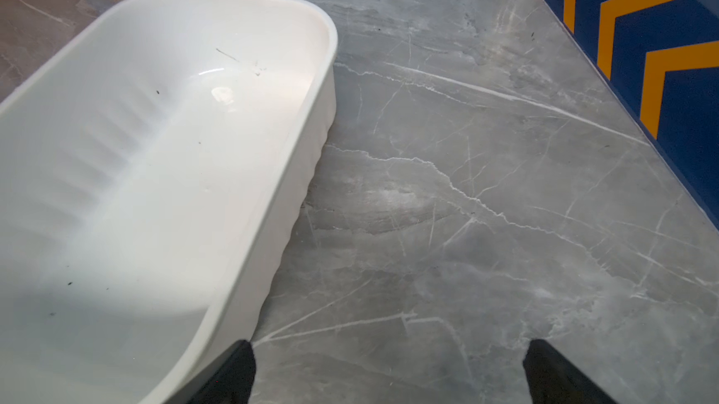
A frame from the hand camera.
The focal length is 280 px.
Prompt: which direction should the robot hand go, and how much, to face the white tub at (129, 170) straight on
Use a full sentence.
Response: Depth aside, aligning with the white tub at (129, 170) needs a move of 19.0 cm left and 1.0 cm up.

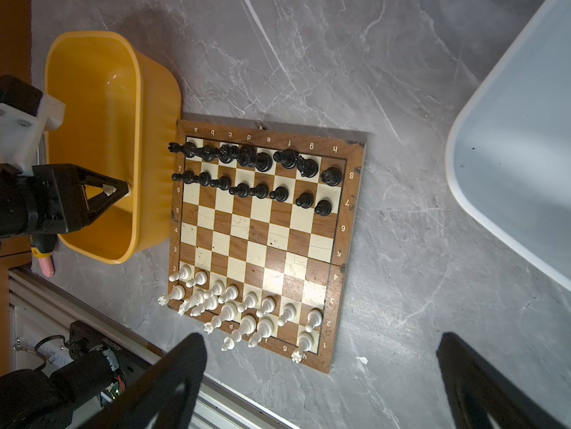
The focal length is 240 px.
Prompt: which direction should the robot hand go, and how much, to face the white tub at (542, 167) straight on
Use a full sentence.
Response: Depth aside, aligning with the white tub at (542, 167) needs a move of 18.8 cm right and 2.5 cm up.

